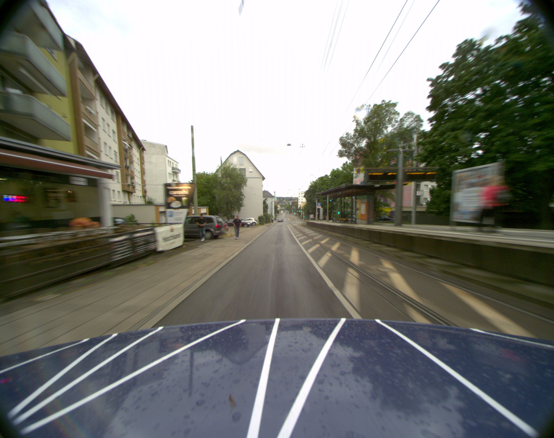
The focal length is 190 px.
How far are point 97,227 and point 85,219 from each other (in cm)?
82

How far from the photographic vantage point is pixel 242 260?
7.93 meters

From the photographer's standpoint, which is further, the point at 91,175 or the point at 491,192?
the point at 91,175

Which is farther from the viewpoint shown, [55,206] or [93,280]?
[55,206]

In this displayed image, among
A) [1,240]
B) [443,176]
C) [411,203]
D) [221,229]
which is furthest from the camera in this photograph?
[411,203]

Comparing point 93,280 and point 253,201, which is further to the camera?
point 253,201

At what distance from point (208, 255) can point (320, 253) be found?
6.53 m

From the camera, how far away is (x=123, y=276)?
5.47 meters

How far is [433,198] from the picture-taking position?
3805 centimetres

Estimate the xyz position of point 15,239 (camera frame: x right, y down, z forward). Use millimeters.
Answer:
(-7877, 549, 5840)

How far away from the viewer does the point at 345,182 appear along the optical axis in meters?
57.4

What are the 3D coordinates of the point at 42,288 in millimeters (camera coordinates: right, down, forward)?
(-4982, 1422, 4113)

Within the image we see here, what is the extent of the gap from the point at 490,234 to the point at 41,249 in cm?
1216

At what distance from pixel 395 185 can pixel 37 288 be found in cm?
1345

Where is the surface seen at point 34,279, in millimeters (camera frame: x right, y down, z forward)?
(-5778, 1387, 4617)

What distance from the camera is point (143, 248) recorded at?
6570mm

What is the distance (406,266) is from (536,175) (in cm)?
1285

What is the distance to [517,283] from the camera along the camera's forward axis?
13.5ft

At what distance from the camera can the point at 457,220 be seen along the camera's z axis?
7.14 meters

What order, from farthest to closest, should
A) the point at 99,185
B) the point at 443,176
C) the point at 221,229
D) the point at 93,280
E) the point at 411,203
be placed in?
the point at 411,203 > the point at 443,176 > the point at 221,229 > the point at 99,185 > the point at 93,280

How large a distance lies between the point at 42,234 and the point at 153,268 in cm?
390

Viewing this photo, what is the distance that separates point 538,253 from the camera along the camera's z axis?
6.04 m

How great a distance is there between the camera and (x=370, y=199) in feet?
45.3
